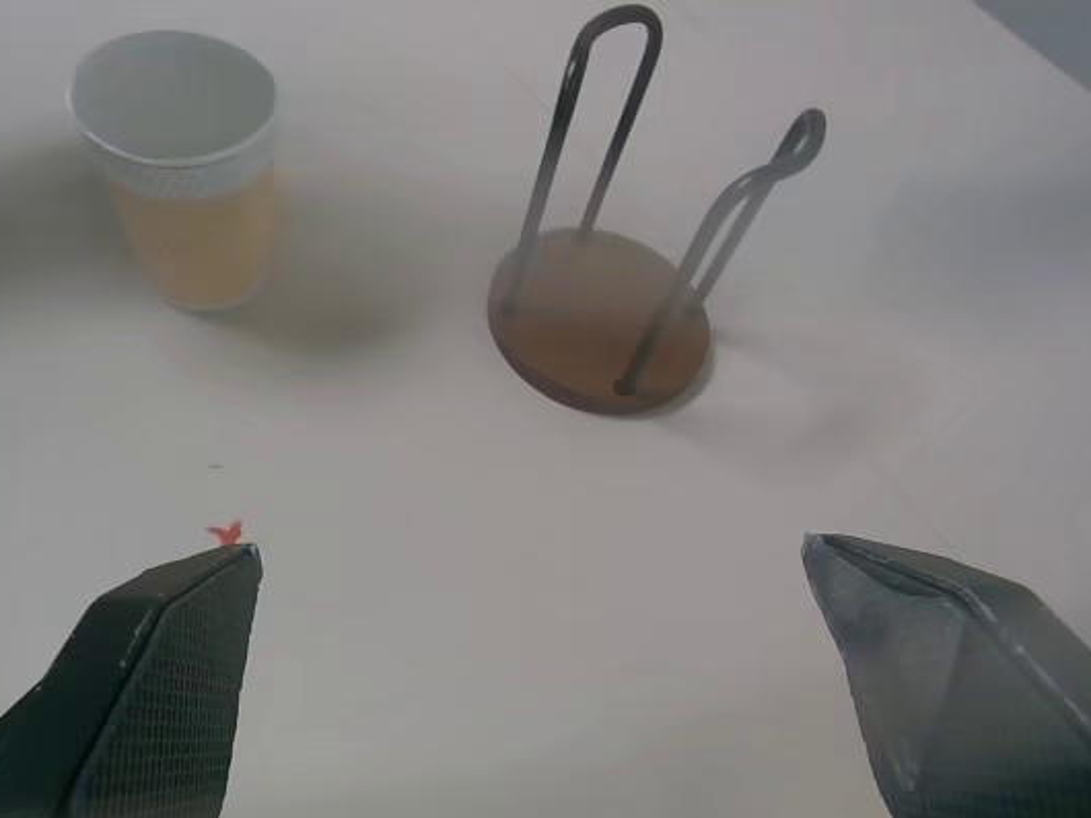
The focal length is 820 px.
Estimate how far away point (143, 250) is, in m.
0.327
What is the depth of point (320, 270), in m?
0.370
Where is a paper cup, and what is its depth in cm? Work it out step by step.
Location: (171, 108)
Endpoints: (99, 171), (270, 171)
Size in the image = 270 − 99 = 171 px
True size ≈ 6.0 cm
Depth = focal length × true size ÷ size in the image = 820 × 6.0 ÷ 171 = 28.8 cm
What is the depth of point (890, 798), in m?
0.084
